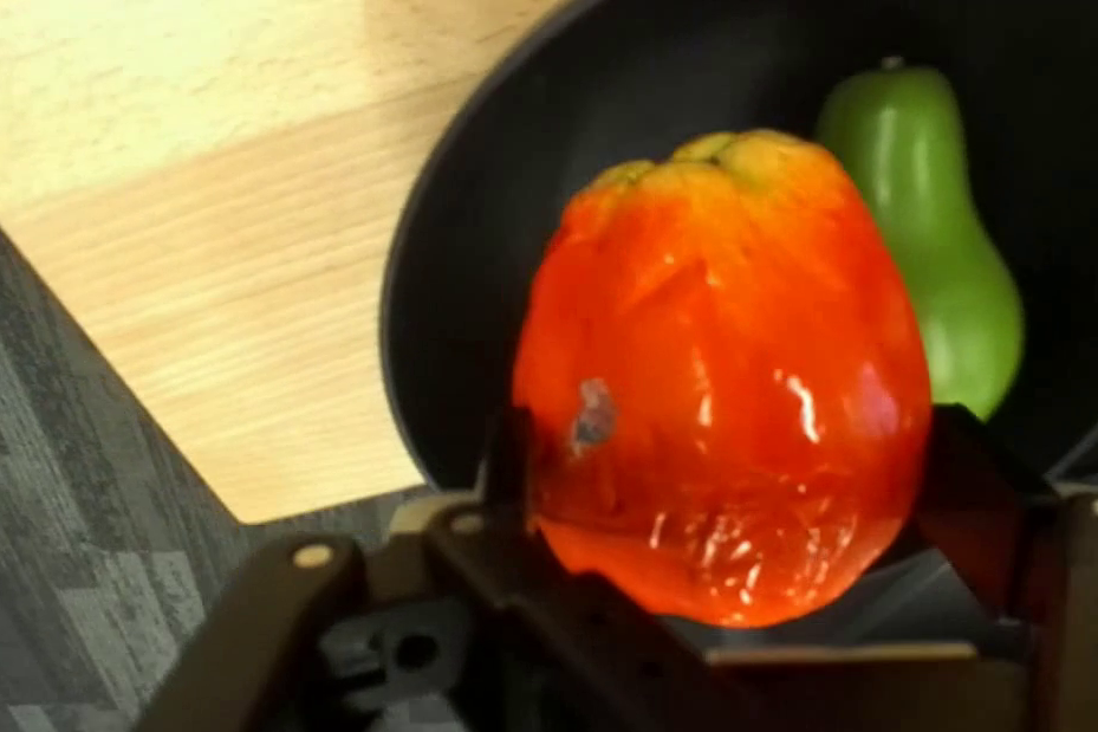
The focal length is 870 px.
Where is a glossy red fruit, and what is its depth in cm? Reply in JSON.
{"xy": [721, 376], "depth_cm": 13.1}
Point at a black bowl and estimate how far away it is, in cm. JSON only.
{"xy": [631, 75], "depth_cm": 21.1}
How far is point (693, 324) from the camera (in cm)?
13.1
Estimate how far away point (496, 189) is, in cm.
21.2
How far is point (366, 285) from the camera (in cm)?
24.3
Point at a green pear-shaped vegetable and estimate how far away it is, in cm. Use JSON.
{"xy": [889, 120], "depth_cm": 19.6}
